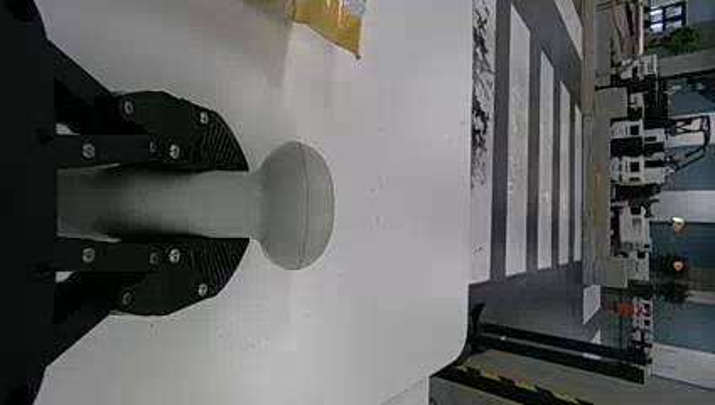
- Guess how far the spot at pixel (491,210) is from the lens. (Unit: inches)
- 103.8 inches.
- What's farther from the viewpoint: the spot at pixel (567,159) or the spot at pixel (103,48)?
- The more distant is the spot at pixel (567,159).
- need distance the spot at pixel (220,370) to the spot at pixel (567,159)
(Unit: inches)
- 207.3 inches or so.
- Which is closer: the spot at pixel (596,178), the spot at pixel (444,218)?
- The spot at pixel (444,218) is in front.
- What depth does the camera see the spot at pixel (329,61) at? (Unit: inches)
- I'd estimate 12.2 inches.
- Where along the depth axis is the spot at pixel (220,370), counting from the camera? (Unit: inches)
- I'd say 9.1 inches.
